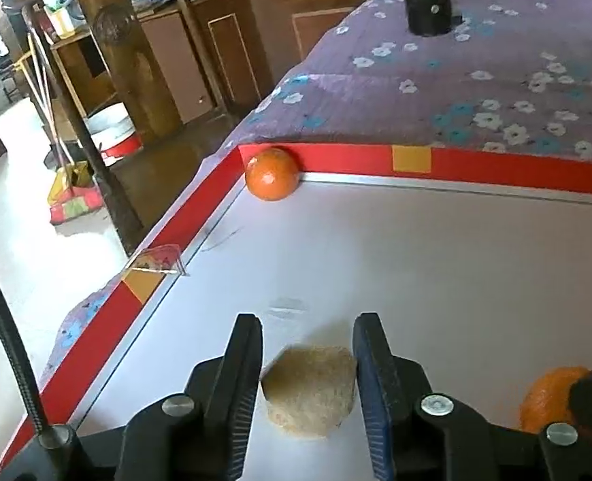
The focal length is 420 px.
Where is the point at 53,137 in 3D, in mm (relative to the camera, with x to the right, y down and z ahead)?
(-1274, -524, 1887)

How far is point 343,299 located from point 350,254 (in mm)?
30

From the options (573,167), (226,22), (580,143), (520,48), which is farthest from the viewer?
(226,22)

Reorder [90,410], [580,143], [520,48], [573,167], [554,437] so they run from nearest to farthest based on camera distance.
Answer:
[554,437] < [90,410] < [573,167] < [580,143] < [520,48]

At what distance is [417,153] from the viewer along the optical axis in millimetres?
242

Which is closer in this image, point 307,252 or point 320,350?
point 320,350

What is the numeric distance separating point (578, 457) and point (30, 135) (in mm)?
3695

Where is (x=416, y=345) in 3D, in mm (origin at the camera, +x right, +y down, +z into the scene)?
(52, 46, 174)

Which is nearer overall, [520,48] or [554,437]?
[554,437]

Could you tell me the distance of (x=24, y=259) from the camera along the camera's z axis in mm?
1617

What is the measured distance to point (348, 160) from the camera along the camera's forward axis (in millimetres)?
265

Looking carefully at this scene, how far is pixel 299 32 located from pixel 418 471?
1444 millimetres

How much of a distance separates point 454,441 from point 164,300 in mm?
189

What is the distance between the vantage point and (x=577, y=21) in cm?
42.4

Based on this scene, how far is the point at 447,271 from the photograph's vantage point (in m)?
0.199

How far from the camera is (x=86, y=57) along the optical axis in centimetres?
174.2

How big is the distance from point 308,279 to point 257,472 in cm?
10.1

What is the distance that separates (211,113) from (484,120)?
2.884ft

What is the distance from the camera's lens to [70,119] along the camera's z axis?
847 mm

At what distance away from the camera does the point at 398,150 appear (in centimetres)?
24.6

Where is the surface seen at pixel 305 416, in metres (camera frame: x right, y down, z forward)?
(0.002, 0.047, 0.107)

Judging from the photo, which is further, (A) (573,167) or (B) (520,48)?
(B) (520,48)

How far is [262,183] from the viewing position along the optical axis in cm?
26.0
